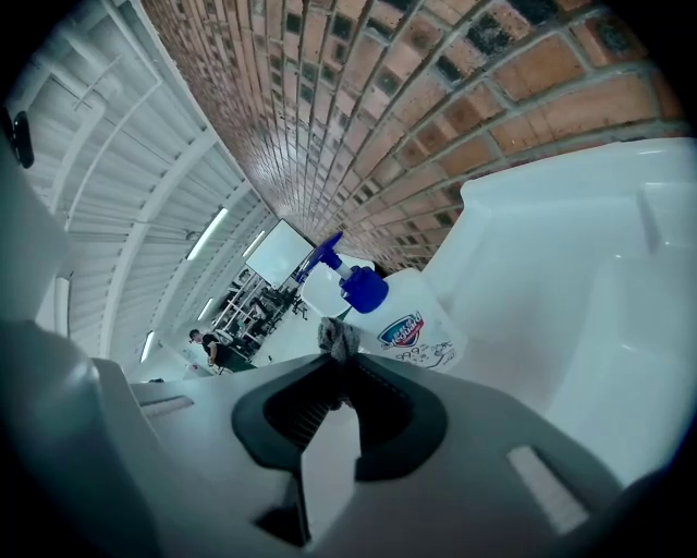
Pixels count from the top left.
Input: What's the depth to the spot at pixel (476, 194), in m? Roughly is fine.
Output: ~0.23 meters
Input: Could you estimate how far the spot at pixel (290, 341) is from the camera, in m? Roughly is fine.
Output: ~2.75 meters
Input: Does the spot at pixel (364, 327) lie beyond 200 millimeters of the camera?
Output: No
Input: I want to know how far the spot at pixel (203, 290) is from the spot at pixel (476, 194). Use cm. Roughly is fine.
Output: ~554 centimeters
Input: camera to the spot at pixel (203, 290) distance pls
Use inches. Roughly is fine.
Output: ~147 inches
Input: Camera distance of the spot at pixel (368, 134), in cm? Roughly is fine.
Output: ~31 centimeters
